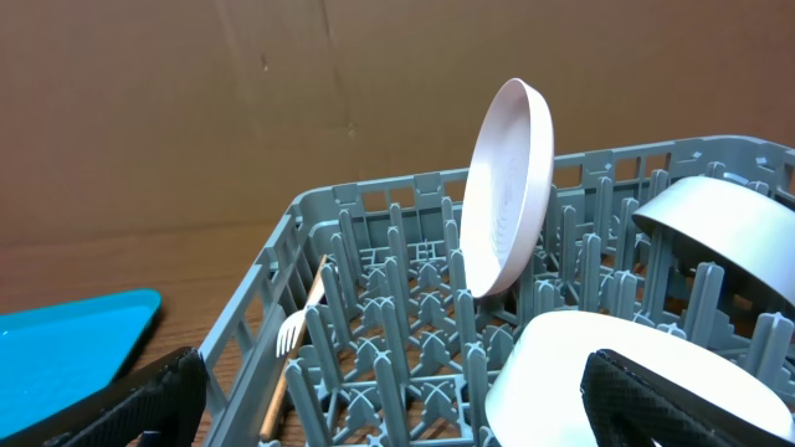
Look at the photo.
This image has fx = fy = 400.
> Right or left: which way to slide the gripper toward the fork @ x=291, y=330? Answer in a sentence.
Pretty sure it's left.
> Along the approach direction, how far must the gripper still advance to reach the fork @ x=291, y=330, in inches? Tell me briefly.
7.2 inches more.
